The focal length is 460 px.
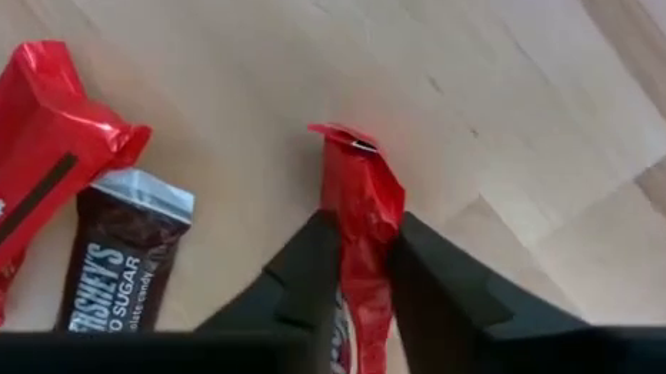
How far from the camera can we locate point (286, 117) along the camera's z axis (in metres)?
0.114

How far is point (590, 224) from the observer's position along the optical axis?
0.390 ft

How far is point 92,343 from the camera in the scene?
0.035m

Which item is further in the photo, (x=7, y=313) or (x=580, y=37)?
(x=7, y=313)

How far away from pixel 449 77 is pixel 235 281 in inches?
3.10

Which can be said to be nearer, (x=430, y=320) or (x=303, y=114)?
(x=430, y=320)

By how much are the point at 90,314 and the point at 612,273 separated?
139 mm

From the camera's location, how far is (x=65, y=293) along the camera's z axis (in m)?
0.126

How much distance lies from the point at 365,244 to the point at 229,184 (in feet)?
0.138

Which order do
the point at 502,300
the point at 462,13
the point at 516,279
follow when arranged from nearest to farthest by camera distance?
the point at 502,300 → the point at 462,13 → the point at 516,279

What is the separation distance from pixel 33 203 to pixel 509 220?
0.373 ft

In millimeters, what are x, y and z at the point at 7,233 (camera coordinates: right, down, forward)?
(-75, 11, 105)

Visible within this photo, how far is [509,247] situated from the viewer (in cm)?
12.2

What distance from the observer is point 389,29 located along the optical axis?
0.345ft

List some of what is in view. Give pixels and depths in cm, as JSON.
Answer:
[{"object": "red candy bar", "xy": [359, 226], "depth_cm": 9.8}, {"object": "dark bar", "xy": [125, 267], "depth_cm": 12.0}]

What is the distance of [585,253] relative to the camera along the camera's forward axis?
0.122m

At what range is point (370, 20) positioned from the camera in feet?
0.343

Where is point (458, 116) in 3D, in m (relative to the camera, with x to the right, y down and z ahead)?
(0.030, -0.017, 0.111)
